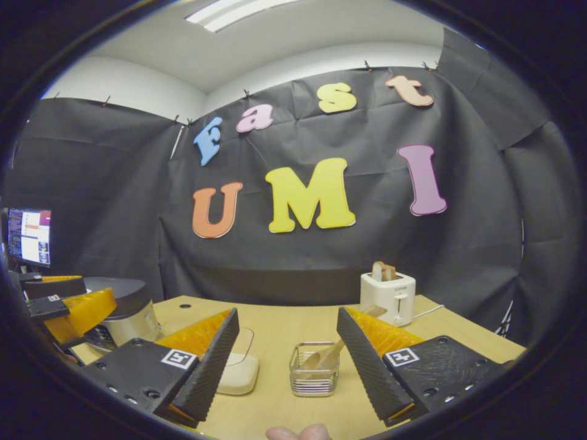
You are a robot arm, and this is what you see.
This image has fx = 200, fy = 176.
[request] How far is point [202, 122] from where the picture was taken? (Unit: cm) Digits only.
[reply] 116.3
[request] Where along the depth axis is point [452, 282], counting from the camera? (Unit: cm) Digits only.
[reply] 56.9
[request] At what distance from the camera does point [199, 127] appear? (Unit: cm) Digits only.
[reply] 116.3
[request] Is point [340, 97] at less than 40cm from the camera?
[reply] nope
[request] Depth reading at point [265, 335]? (Unit: cm) Digits only.
[reply] 50.0
